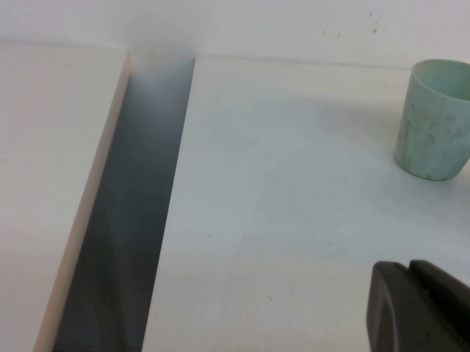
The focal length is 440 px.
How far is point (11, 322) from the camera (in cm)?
27.1
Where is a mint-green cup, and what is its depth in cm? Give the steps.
Location: (433, 144)
Edge pixels: (432, 59), (432, 180)
Apparent size = 180 − 59 = 121 px
Real size ≈ 10.8 cm
Distance = focal length × real size / apparent size = 440 × 10.8 / 121 = 39.3 cm
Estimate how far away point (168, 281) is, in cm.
30.0
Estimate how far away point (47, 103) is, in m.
0.47
